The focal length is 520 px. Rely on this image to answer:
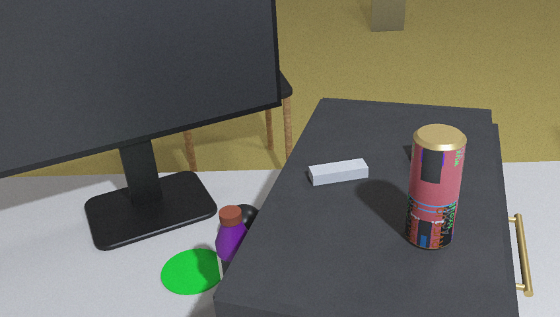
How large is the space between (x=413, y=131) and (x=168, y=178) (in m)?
0.492

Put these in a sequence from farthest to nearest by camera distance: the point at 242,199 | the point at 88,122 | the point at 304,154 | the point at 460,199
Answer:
the point at 242,199 > the point at 88,122 > the point at 304,154 > the point at 460,199

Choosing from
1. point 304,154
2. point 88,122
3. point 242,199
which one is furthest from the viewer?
point 242,199

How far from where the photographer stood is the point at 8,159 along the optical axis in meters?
0.815

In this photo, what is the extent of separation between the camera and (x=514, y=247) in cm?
82.7

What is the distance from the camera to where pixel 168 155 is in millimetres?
2488

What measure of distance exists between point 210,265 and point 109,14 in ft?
1.361

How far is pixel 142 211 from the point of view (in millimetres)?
952

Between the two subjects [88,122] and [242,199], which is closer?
[88,122]

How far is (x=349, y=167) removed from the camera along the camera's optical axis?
71.0 centimetres

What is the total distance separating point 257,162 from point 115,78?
1.572 m

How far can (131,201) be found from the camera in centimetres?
97.4

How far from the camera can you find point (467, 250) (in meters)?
0.578

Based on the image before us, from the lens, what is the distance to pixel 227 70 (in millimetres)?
911

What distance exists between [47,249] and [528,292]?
741mm

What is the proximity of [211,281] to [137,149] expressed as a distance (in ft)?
0.904

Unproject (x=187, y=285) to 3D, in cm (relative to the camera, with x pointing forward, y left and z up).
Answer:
(79.0, 14.0, -19.2)

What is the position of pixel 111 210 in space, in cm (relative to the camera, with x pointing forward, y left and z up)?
(96.0, 30.9, -9.5)

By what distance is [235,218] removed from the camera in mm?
674

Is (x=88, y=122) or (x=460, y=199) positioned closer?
(x=460, y=199)

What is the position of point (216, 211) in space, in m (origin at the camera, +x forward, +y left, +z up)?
(0.946, 0.115, -0.096)

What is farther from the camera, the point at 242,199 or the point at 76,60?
the point at 242,199

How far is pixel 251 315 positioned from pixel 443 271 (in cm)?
20.7
